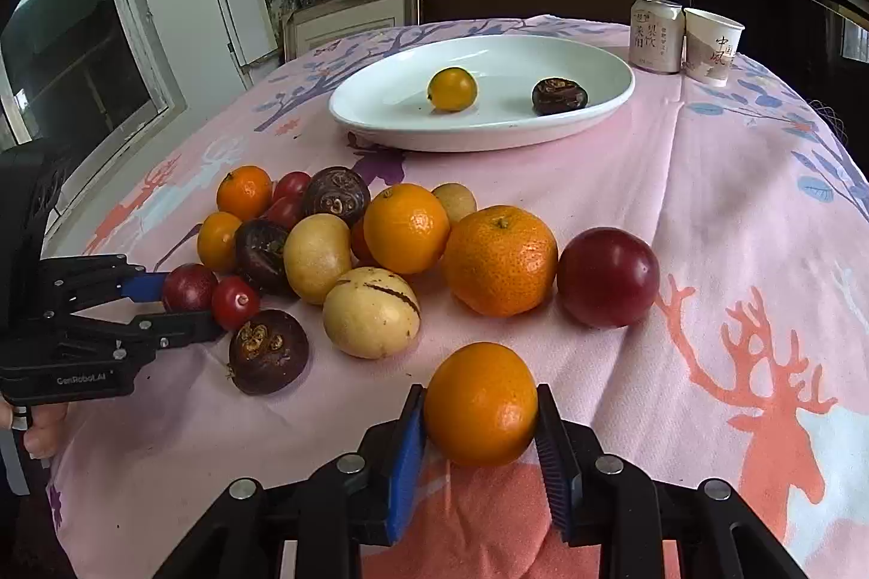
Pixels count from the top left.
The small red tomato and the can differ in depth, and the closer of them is the small red tomato.
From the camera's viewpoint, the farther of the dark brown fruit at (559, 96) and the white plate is the white plate.
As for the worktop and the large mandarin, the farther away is the worktop.
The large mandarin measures 1.7 inches across.
